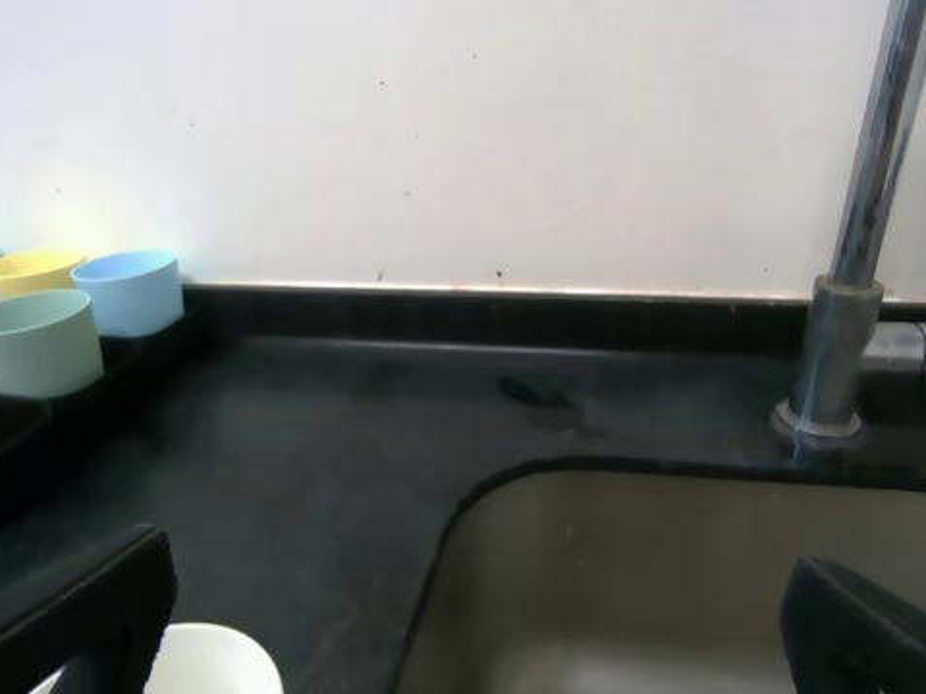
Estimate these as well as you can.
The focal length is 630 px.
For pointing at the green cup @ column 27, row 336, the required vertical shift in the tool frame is down.
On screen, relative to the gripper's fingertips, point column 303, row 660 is lower.
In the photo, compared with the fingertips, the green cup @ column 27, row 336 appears higher.
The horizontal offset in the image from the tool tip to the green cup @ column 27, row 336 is 28.5 centimeters left.
